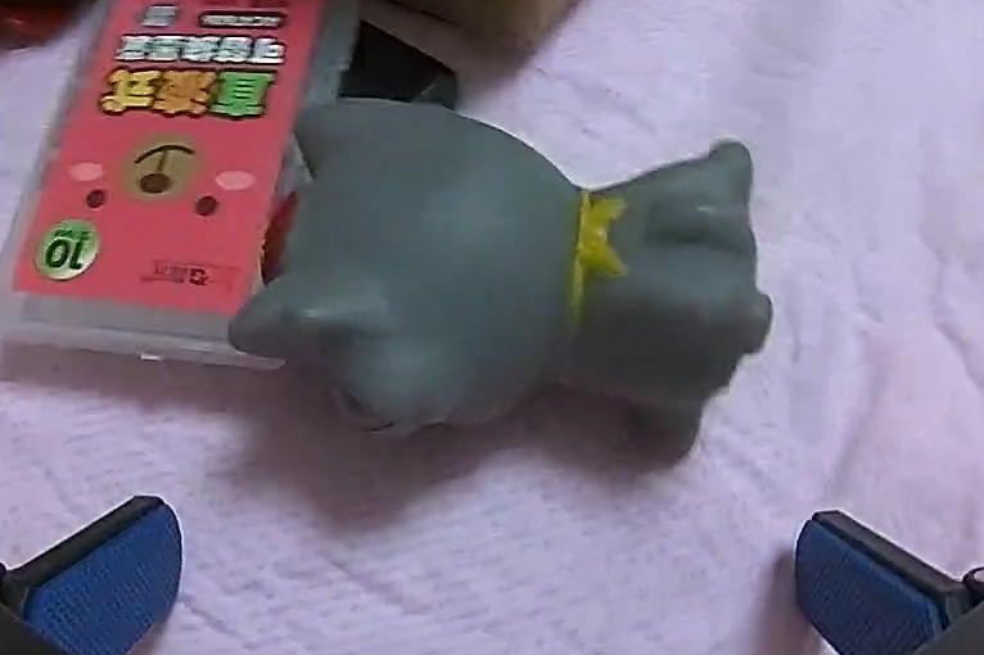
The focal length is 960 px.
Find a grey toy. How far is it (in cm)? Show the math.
Position in the image: (442, 271)
Edge pixels: (279, 251), (771, 311)
Size in the image = √((771 - 279)² + (311 - 251)²) = 496 px
True size ≈ 7.0 cm
Distance from the camera = focal length · true size / size in the image = 960 · 7.0 / 496 = 13.5 cm
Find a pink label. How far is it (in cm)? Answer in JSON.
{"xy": [156, 195], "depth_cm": 15.9}
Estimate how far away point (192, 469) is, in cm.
15.6
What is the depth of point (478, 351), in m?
0.132
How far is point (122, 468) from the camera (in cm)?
15.5
